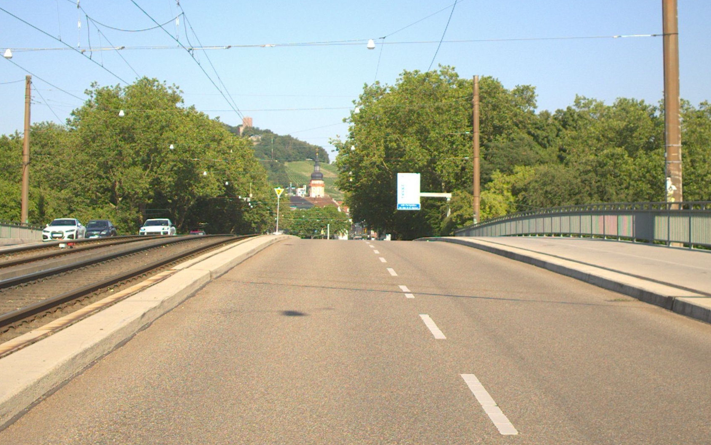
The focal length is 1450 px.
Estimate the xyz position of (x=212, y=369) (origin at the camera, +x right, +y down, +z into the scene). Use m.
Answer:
(-1.21, 1.24, 12.28)

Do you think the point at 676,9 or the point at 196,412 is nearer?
the point at 196,412

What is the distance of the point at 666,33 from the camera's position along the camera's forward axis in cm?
4039

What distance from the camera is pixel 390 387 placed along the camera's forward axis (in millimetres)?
11331

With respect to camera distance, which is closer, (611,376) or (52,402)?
(52,402)

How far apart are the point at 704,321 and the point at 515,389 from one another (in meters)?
6.88

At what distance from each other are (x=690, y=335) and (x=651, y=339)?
0.74 meters

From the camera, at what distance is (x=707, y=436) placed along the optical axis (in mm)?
9098

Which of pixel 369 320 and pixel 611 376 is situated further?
pixel 369 320

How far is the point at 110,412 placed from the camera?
32.5 feet

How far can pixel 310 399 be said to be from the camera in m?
10.5

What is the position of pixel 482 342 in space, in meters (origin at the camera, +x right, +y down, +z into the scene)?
(1.29, 1.21, 14.74)

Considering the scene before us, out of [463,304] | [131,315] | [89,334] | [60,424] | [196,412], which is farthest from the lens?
[463,304]

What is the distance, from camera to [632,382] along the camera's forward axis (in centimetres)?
1168

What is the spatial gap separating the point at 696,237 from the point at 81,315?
2534 centimetres

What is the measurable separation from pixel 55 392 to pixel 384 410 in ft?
8.25

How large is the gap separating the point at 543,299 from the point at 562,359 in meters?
7.35

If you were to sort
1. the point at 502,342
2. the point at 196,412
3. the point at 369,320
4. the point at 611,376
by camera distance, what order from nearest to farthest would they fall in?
1. the point at 196,412
2. the point at 611,376
3. the point at 502,342
4. the point at 369,320

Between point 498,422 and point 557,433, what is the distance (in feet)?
1.80

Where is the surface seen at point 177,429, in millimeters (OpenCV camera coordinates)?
(-1145, 1323, 9326)

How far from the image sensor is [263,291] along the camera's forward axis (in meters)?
21.7

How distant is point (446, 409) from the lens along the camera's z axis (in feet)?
33.3

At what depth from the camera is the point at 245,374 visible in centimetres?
1201
